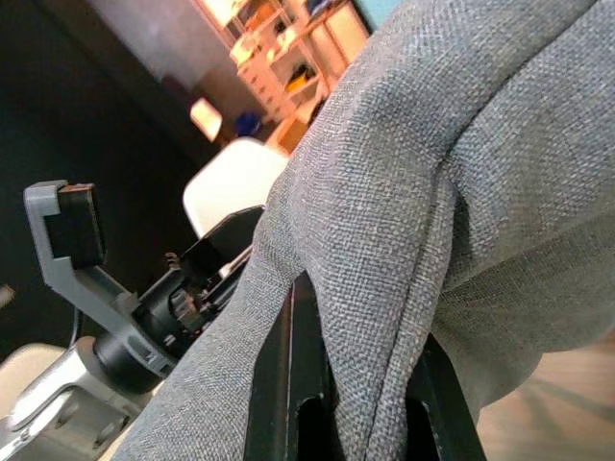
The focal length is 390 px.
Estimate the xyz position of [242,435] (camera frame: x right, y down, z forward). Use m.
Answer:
(-0.015, 0.048, 0.088)

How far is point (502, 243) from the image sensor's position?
69 mm

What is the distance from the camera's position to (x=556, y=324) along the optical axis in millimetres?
107

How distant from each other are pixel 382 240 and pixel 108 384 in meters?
0.18

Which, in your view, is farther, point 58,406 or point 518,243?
point 58,406

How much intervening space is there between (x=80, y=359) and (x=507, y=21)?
0.696ft

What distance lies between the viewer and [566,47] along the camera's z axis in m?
0.06

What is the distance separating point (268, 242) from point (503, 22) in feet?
0.29

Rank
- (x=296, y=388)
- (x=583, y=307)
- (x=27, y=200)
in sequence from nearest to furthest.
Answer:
(x=296, y=388) → (x=583, y=307) → (x=27, y=200)

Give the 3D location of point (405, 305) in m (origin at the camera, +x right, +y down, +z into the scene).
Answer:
(0.016, 0.013, 0.064)

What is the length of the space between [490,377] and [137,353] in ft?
0.51

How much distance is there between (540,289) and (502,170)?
4.7 centimetres

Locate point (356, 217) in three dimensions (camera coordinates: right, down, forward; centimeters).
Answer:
(0.8, -0.2, 6.6)

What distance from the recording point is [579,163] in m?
0.06

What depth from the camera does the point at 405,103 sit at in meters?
0.07

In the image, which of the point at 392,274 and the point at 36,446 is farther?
the point at 36,446

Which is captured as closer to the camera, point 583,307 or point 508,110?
point 508,110

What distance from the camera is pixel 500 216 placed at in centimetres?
6.6

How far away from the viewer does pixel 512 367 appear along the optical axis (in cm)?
12.0

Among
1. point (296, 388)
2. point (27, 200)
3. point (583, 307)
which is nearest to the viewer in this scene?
point (296, 388)

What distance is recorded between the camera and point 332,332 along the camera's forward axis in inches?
2.56

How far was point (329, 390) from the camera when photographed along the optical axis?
0.203ft

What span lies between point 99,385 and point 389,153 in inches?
7.46
